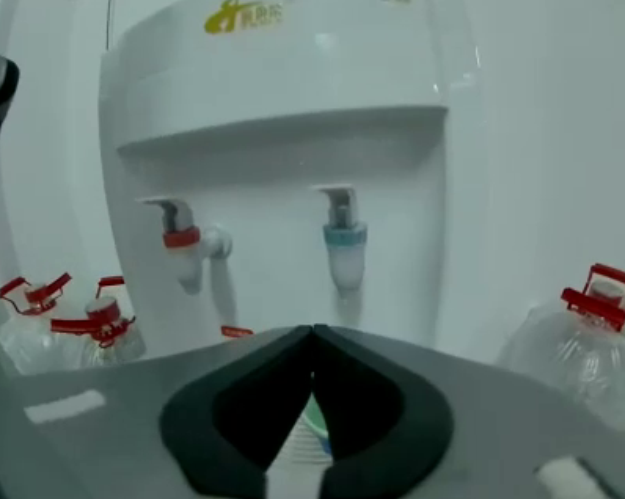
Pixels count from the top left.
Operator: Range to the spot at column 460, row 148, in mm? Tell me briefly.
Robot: About 125 mm from the camera.
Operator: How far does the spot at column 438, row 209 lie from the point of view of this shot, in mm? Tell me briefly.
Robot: Roughly 152 mm.
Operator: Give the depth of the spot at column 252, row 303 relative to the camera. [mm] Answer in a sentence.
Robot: It's about 214 mm away.
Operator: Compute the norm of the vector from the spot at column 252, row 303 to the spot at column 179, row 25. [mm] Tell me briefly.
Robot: About 236 mm apart.
